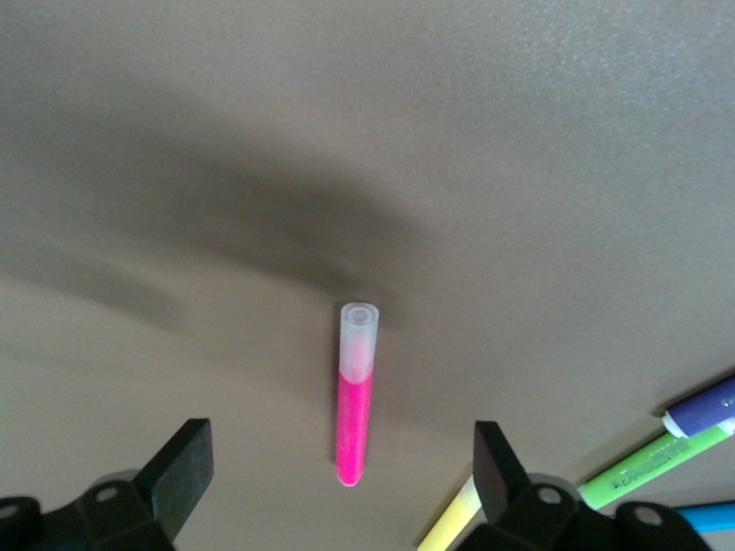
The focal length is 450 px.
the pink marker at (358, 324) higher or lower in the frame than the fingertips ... higher
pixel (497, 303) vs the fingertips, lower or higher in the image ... higher
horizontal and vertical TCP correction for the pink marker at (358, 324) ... right 0.005 m, then up 0.043 m
